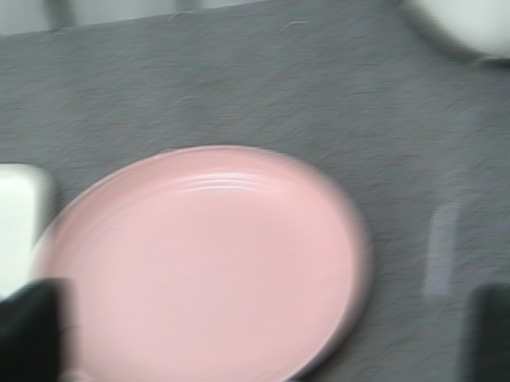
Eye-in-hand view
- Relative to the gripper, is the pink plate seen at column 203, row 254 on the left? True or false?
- True
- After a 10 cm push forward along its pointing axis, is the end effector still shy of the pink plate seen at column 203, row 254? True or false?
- True
